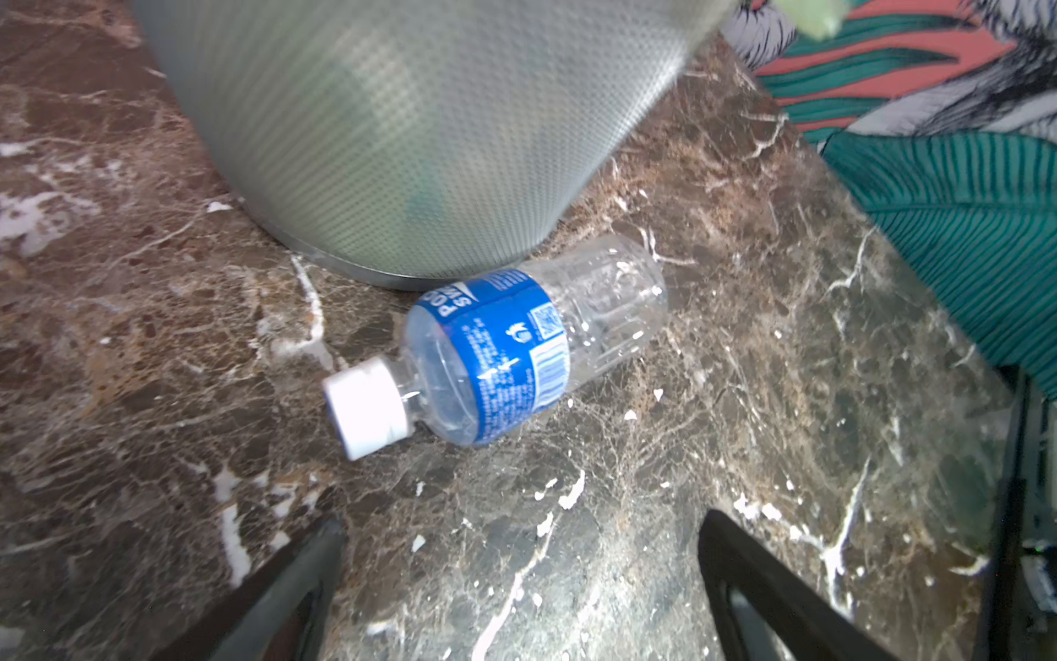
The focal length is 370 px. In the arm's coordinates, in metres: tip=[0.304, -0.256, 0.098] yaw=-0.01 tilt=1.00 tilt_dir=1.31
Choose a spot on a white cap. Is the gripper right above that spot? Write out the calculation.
White cap: at (361, 391)
Spot straight below the gripper: (446, 532)
Error right in the image: about -0.043 m
Error up in the image: about 0.041 m
Image right, in the arm's axes = (cos(yaw), sin(yaw)) = (cos(-0.01), sin(-0.01)) = (1.000, -0.010)
Image up, in the arm's axes = (-sin(yaw), cos(yaw)) = (0.010, 1.000)
Move = error right * image right + error up * image up = -0.043 * (1.000, -0.010) + 0.041 * (0.010, 1.000) = (-0.043, 0.041) m
Target = tip + move = (0.304, -0.256) + (-0.043, 0.041) = (0.261, -0.215) m
Distance to move = sqrt((-0.043)^2 + 0.041^2) = 0.059 m
Lined up (within 0.02 m)? 0.059 >= 0.02, so no
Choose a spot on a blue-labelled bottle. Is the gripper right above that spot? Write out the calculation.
Blue-labelled bottle: at (512, 336)
Spot straight below the gripper: (446, 532)
Error right in the image: about 0.006 m
Error up in the image: about 0.060 m
Image right, in the arm's axes = (cos(yaw), sin(yaw)) = (cos(-0.01), sin(-0.01)) = (1.000, -0.010)
Image up, in the arm's axes = (-sin(yaw), cos(yaw)) = (0.010, 1.000)
Move = error right * image right + error up * image up = 0.006 * (1.000, -0.010) + 0.060 * (0.010, 1.000) = (0.007, 0.060) m
Target = tip + move = (0.304, -0.256) + (0.007, 0.060) = (0.311, -0.196) m
Distance to move = sqrt(0.007^2 + 0.060^2) = 0.060 m
Lined up (within 0.02 m)? 0.060 >= 0.02, so no
